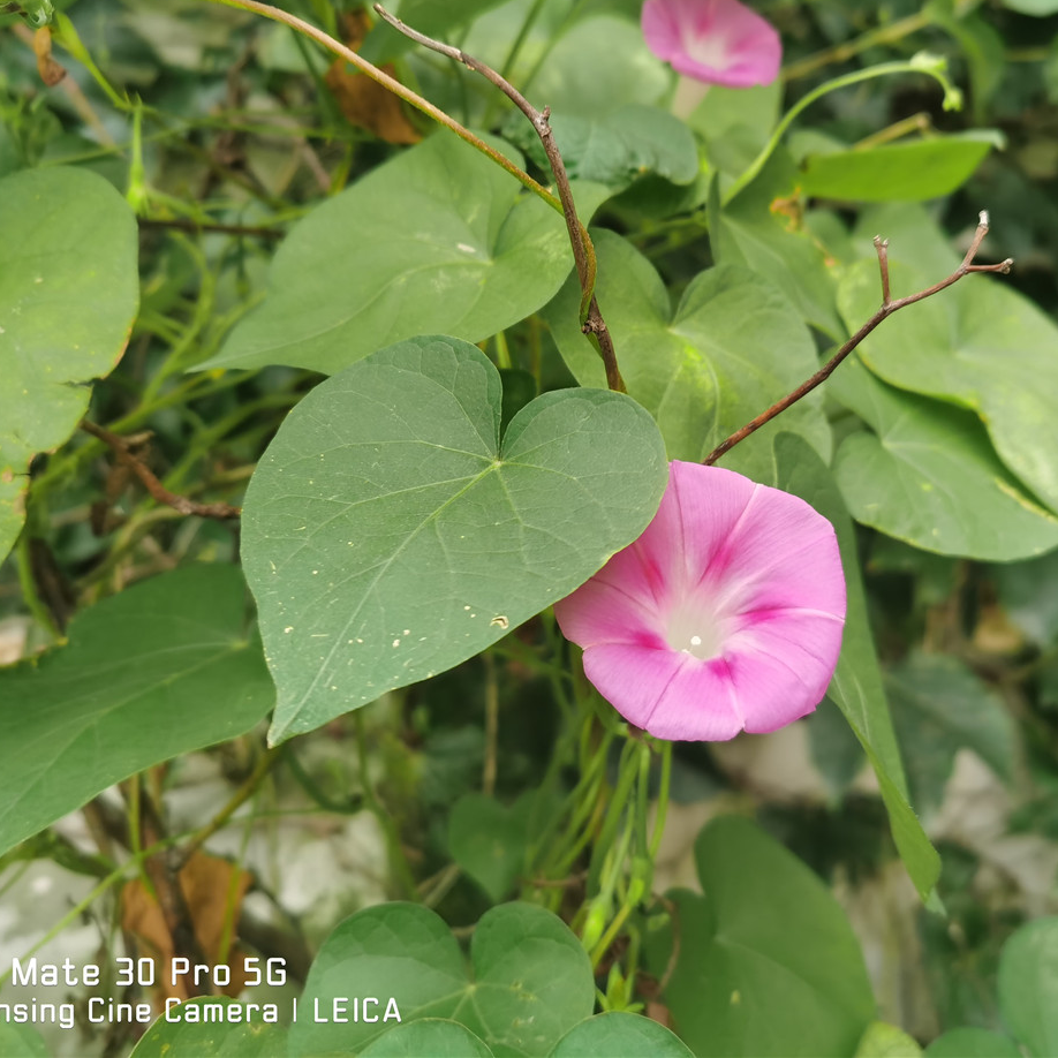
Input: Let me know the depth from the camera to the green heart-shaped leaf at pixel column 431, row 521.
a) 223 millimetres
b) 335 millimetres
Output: a)
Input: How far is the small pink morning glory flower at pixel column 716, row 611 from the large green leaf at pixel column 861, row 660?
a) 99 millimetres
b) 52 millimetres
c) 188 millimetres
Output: b)
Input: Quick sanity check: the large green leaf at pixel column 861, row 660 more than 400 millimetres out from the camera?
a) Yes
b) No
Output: b)
